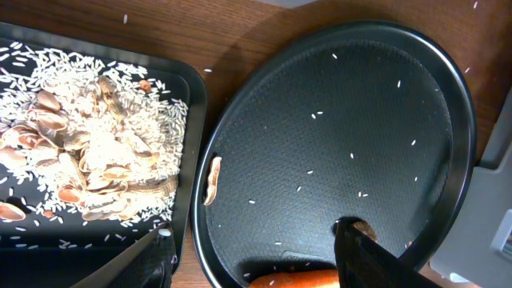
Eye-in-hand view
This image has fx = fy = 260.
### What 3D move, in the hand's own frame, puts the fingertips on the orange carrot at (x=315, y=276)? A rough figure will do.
7 centimetres right, then 20 centimetres down, then 14 centimetres forward

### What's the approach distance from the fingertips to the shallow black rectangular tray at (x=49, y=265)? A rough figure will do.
~8 centimetres

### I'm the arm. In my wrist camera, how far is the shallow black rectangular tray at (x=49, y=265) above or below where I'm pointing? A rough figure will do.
11 centimetres down

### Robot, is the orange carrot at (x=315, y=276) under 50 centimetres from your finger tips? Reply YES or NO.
YES

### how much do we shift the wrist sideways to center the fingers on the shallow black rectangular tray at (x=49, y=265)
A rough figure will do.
17 centimetres left

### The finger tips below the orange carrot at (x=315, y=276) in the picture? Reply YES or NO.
NO

